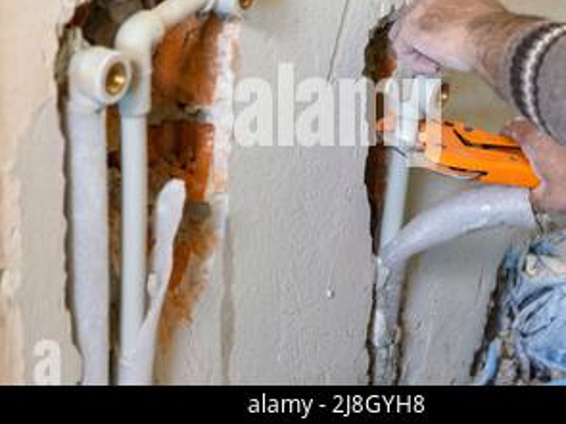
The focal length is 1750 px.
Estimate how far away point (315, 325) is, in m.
1.544
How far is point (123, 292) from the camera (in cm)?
131.4
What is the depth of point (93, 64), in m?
1.233
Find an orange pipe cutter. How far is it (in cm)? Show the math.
Pixel: (474, 154)
Edges: (419, 137), (538, 177)
Apparent size = sqrt((538 - 419)**2 + (177 - 137)**2) = 126 px
Actual size ~ 10.5 cm
Depth = focal length * actual size / apparent size = 1750 * 10.5 / 126 = 145.8 cm
